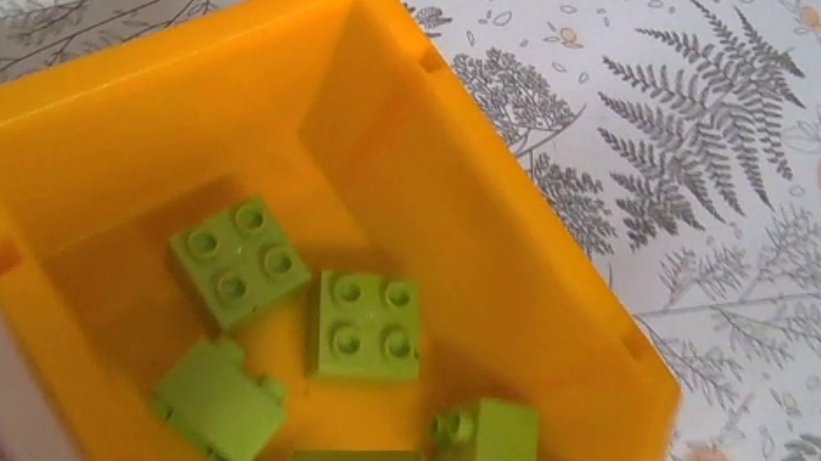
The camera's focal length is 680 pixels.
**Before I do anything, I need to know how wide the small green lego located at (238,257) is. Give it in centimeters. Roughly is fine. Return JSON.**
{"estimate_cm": 3}

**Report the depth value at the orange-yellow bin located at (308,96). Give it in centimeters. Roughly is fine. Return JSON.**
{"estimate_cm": 21}

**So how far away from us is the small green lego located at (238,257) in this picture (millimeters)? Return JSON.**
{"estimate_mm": 202}

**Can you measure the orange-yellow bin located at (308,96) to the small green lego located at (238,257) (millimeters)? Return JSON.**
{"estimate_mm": 56}

